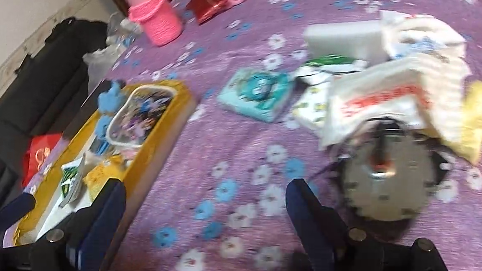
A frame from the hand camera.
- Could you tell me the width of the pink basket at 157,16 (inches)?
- 3.0 inches.
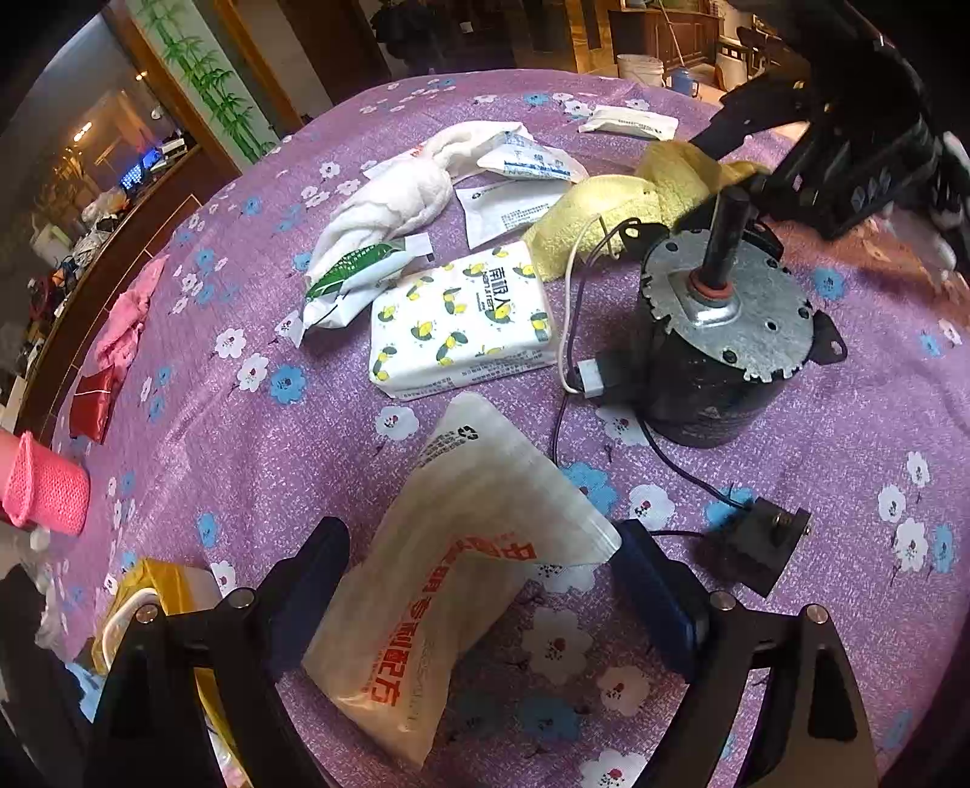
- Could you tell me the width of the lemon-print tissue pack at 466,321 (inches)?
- 2.8 inches.
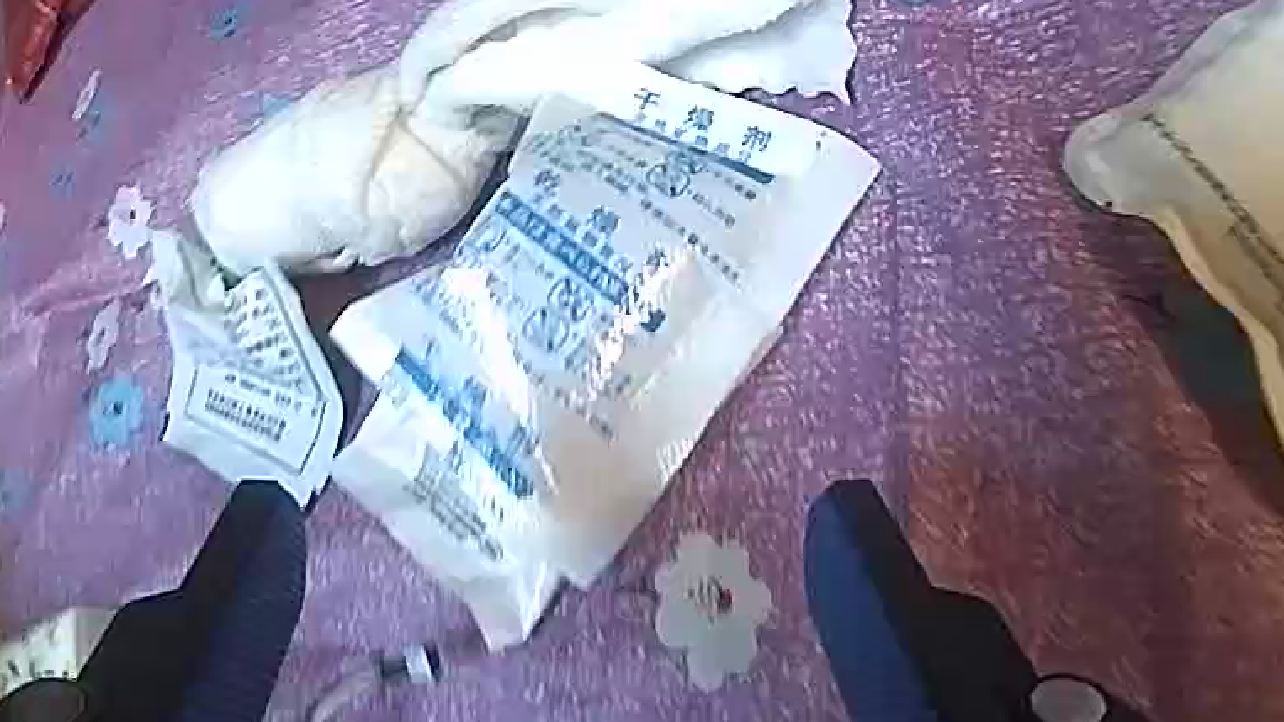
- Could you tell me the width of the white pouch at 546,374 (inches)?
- 2.0 inches.
